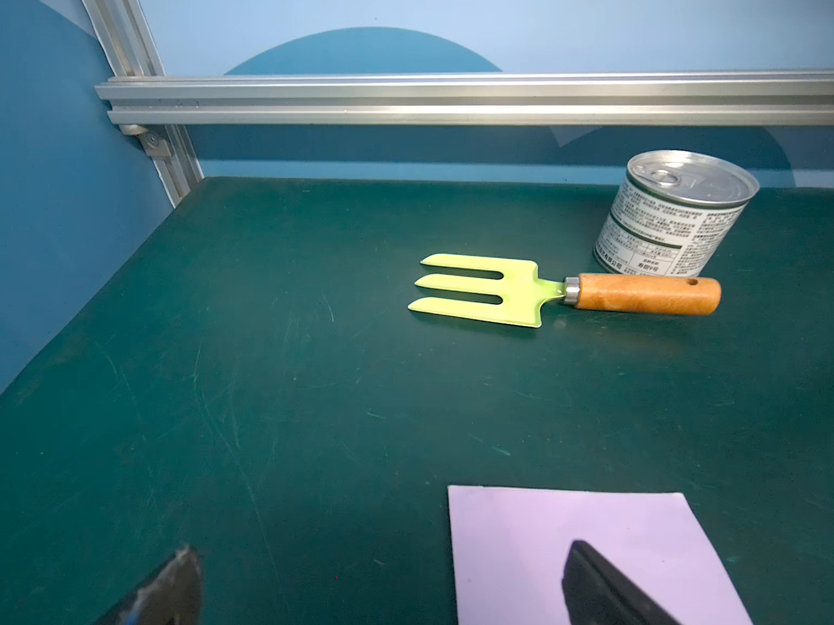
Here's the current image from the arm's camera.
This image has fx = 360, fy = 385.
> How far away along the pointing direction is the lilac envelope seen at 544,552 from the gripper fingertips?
41 mm
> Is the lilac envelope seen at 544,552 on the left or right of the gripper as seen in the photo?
Right
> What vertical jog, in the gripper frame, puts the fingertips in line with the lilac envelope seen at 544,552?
Down: 64 mm
